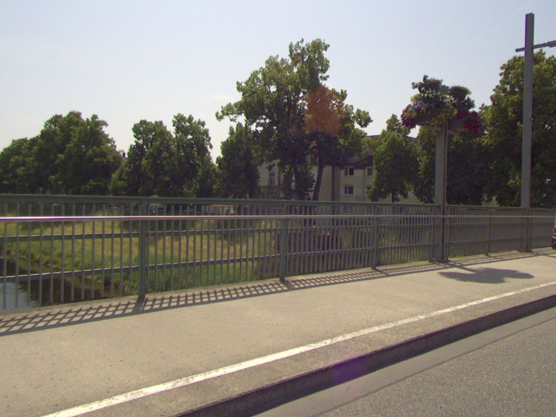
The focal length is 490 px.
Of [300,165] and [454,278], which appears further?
[300,165]

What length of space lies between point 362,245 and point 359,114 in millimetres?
40596

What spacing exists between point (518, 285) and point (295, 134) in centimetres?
4164

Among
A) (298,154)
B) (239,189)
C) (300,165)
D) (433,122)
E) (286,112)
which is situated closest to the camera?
(433,122)

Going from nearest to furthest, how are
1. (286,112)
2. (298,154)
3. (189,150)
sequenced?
(298,154) → (286,112) → (189,150)

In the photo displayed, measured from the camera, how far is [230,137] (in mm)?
66835

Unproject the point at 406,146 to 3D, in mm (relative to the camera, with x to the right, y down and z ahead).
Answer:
(13692, -6262, 51270)

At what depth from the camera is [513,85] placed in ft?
142

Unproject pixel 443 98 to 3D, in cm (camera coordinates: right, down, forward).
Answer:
(365, -235, 1067)

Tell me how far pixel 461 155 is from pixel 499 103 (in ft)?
22.6

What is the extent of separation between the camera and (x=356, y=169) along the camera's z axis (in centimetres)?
7106

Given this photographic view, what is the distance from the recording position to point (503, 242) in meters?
13.5

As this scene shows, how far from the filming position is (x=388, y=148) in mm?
50746

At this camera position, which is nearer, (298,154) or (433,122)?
(433,122)

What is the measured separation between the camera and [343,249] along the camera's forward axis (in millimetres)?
9120

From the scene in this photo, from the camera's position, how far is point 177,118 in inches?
2966

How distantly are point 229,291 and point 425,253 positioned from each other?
2456 cm

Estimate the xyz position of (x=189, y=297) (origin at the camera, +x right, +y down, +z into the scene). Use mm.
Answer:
(-6324, 6110, 35471)

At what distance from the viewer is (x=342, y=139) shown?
52482mm

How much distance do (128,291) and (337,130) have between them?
80.1 ft

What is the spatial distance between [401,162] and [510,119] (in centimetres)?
1195

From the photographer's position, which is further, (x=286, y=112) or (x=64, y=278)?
(x=286, y=112)

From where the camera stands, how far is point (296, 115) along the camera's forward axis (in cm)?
4894
